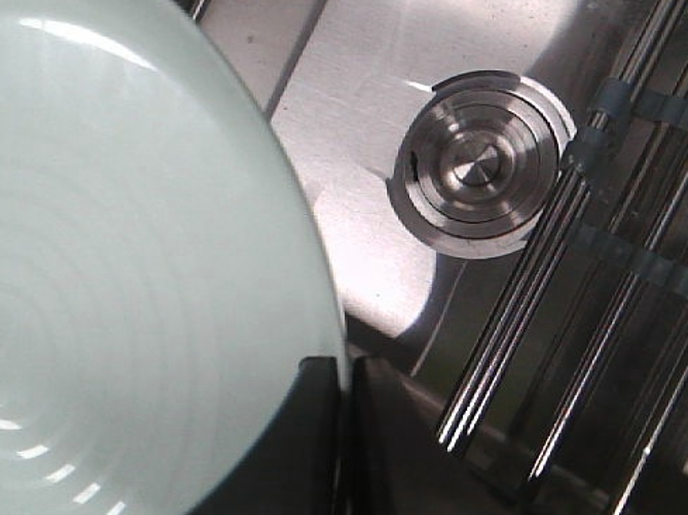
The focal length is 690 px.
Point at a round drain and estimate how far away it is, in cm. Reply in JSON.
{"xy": [476, 172], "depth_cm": 50.6}
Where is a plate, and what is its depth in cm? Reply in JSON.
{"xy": [116, 290], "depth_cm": 14.2}
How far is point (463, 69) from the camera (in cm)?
51.8
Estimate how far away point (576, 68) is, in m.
0.492
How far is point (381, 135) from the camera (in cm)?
53.0
